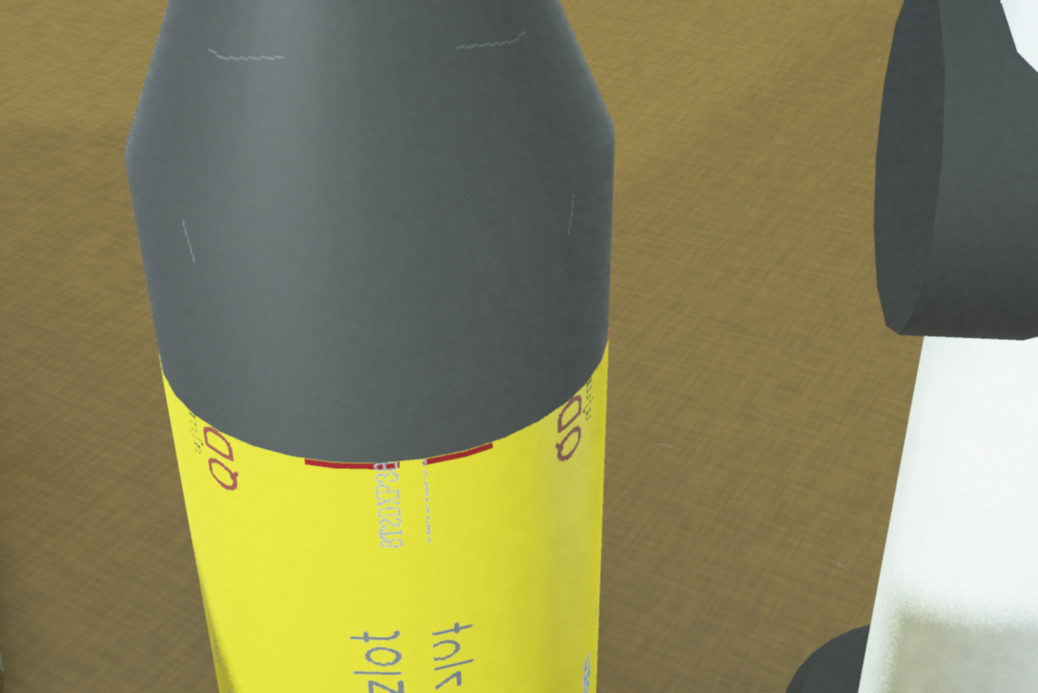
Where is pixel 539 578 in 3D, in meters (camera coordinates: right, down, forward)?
(0.003, 0.039, 0.238)

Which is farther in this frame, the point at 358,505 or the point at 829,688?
the point at 829,688

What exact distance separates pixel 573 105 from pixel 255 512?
8.0 centimetres

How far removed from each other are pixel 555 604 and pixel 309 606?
0.043 m

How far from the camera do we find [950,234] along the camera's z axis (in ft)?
0.697

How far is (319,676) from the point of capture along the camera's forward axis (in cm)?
23.9

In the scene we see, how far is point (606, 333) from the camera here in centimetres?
23.6

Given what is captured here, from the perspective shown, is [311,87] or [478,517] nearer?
[311,87]

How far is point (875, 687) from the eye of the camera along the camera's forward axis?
0.983ft

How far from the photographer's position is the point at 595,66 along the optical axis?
71.0 centimetres

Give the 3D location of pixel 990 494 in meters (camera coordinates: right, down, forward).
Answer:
(0.084, 0.026, 0.252)

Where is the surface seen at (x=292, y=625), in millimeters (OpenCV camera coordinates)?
(-37, 46, 234)

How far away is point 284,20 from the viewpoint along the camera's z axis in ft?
0.610

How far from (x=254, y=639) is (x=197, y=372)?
0.054 m

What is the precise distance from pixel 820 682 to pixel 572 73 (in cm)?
17.9

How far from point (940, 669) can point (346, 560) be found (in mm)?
127

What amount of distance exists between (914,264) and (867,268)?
33.0 cm

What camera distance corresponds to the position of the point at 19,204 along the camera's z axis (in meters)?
0.594

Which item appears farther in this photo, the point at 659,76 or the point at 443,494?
the point at 659,76

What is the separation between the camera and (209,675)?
376 mm

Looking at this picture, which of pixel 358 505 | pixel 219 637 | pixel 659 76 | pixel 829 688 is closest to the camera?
pixel 358 505

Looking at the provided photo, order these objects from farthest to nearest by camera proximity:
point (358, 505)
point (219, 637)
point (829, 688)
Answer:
point (829, 688), point (219, 637), point (358, 505)

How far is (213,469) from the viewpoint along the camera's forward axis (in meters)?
0.224
